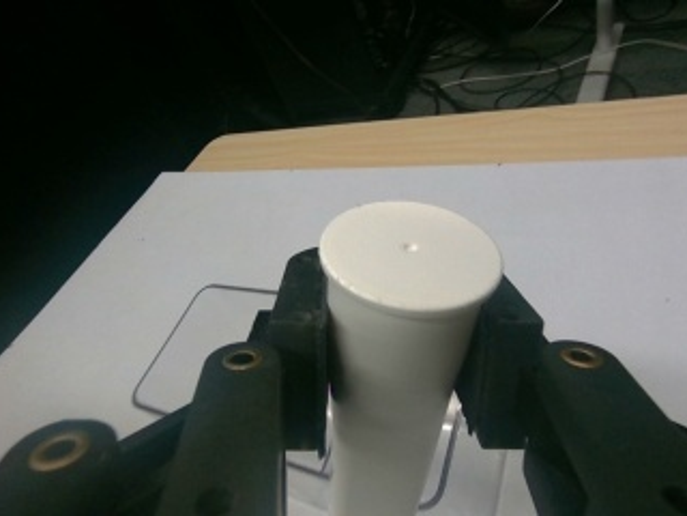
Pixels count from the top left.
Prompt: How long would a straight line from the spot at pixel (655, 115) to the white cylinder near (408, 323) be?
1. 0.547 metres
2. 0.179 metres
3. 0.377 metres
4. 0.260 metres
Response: 3. 0.377 metres

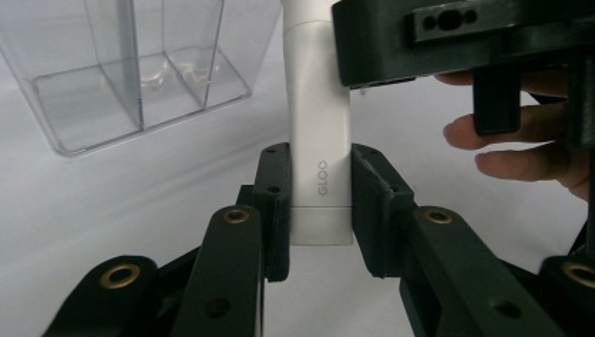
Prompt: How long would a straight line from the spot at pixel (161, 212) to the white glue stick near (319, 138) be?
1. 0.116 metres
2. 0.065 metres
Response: 1. 0.116 metres

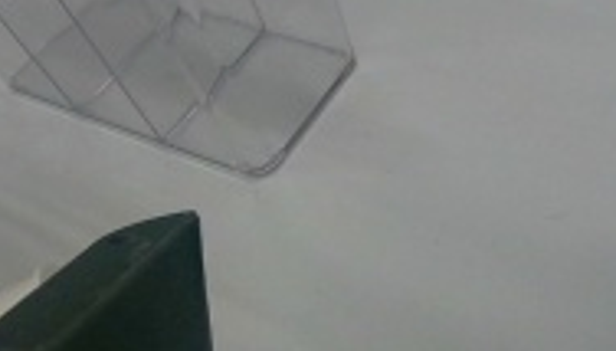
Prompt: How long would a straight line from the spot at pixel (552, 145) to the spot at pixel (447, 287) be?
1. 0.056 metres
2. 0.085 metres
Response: 1. 0.056 metres

